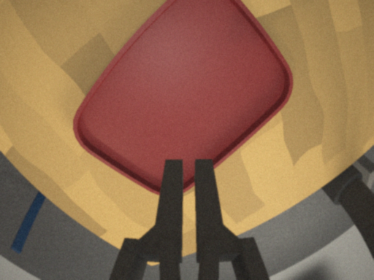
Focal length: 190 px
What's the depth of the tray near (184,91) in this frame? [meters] 0.168 m.
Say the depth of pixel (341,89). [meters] 0.188 m.
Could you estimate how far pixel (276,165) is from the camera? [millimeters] 234 mm.
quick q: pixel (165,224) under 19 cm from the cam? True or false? True.
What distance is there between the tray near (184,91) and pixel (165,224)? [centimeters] 12.3 cm.
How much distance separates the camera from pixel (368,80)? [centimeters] 18.5 cm.
